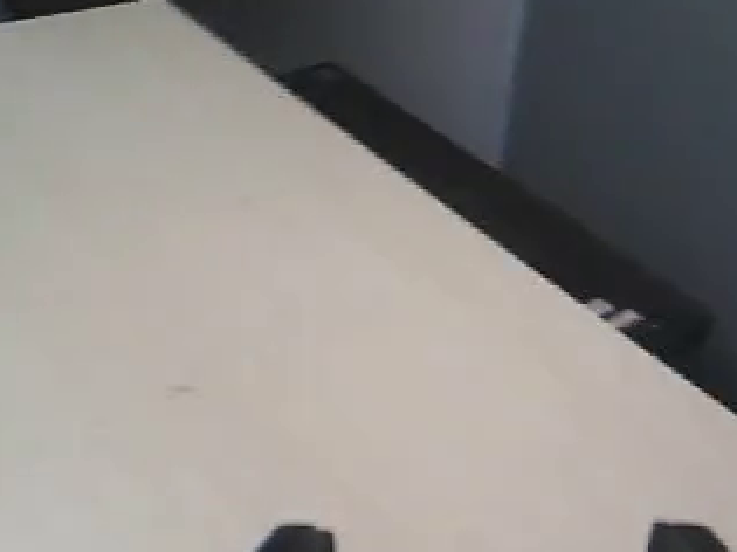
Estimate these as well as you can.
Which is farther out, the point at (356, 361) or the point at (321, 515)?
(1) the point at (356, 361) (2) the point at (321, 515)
(1) the point at (356, 361)
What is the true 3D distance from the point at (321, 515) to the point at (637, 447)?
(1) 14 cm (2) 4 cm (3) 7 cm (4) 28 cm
(1) 14 cm
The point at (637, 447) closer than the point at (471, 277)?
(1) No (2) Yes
(2) Yes
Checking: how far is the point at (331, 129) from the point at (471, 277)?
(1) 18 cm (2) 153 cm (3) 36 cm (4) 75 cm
(1) 18 cm
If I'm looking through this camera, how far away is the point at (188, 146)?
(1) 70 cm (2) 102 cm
(1) 70 cm
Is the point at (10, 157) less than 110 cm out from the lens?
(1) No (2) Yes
(2) Yes
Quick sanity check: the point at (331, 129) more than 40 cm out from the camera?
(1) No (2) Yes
(2) Yes
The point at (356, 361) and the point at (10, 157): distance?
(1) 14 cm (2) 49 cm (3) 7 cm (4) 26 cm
(4) 26 cm
